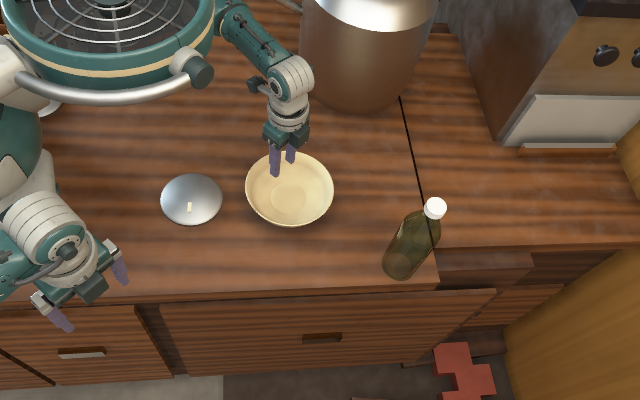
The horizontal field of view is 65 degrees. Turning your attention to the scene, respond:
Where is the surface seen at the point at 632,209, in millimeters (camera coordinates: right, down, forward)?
(731, 22, 1168)

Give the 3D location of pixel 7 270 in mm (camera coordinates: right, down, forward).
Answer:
(-293, 66, 468)

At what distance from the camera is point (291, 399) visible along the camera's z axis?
5.412 feet

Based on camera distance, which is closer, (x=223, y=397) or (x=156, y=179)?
(x=156, y=179)

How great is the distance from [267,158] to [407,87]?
1.496ft

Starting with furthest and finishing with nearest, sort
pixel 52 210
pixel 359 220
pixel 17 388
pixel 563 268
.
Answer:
1. pixel 17 388
2. pixel 563 268
3. pixel 359 220
4. pixel 52 210

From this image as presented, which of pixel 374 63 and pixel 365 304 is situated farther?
pixel 365 304

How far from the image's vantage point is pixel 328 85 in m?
1.12

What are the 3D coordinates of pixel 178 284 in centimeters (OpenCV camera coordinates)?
(-26.3, 15.7, 92.9)

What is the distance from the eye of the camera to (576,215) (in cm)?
113.9

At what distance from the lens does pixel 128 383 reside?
1624mm

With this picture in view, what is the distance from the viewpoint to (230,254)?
973 mm

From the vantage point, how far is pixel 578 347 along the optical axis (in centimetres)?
140.6

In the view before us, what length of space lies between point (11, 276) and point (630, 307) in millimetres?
1297

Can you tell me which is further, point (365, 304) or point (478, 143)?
point (478, 143)

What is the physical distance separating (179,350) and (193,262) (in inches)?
17.92

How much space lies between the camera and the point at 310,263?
0.98 metres

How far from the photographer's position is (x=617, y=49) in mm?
905

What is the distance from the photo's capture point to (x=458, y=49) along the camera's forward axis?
54.33 inches

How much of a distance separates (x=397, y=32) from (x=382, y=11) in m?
0.05

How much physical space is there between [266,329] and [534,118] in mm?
796

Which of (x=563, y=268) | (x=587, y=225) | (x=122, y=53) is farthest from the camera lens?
(x=563, y=268)

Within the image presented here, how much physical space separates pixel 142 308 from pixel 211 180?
322mm
